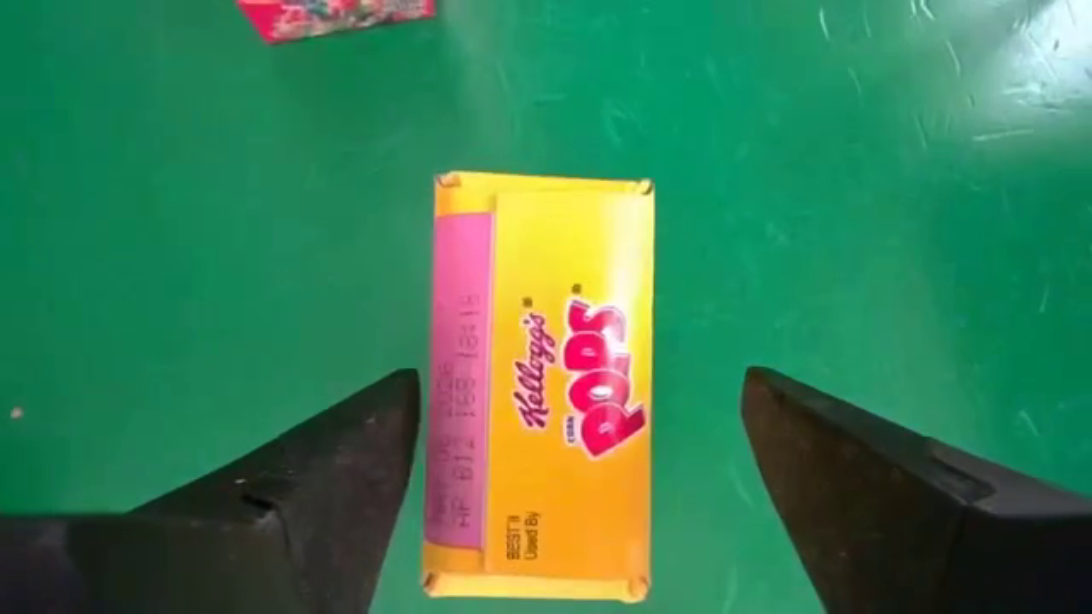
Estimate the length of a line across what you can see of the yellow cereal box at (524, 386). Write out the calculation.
Real span ≈ 3.9 cm
Endpoints: (430, 384), (650, 390)
Apparent span = sqrt((650 - 430)^2 + (390 - 384)^2) = 220 px
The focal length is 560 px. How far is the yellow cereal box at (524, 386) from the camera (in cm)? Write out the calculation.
Depth = focal length * real span / apparent span = 560 * 3.9 / 220 = 9.9 cm
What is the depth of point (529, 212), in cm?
9.8
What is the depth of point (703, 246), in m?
0.227
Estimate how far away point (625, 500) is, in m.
0.092
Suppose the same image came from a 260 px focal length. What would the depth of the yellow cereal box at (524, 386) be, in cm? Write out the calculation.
Depth = focal length * real span / apparent span = 260 * 3.9 / 220 = 4.6 cm
